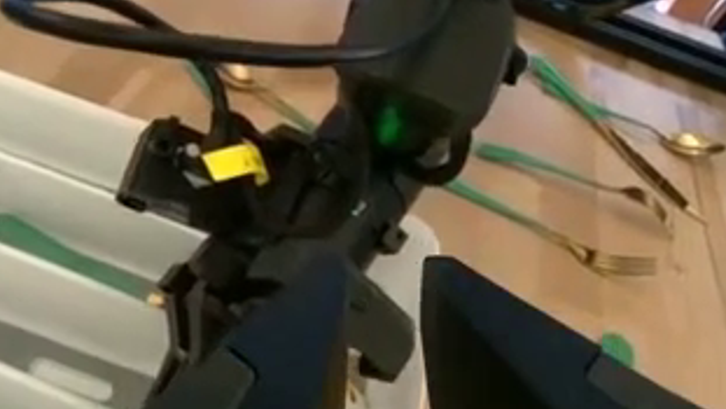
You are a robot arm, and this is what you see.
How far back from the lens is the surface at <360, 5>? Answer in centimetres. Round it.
Approximately 29 centimetres

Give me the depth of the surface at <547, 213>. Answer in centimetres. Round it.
Approximately 60 centimetres

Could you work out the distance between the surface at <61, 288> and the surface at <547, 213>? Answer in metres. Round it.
Approximately 0.38 metres

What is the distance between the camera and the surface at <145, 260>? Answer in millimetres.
Approximately 426 millimetres

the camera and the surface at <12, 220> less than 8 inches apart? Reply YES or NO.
NO

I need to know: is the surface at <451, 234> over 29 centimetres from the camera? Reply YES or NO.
YES

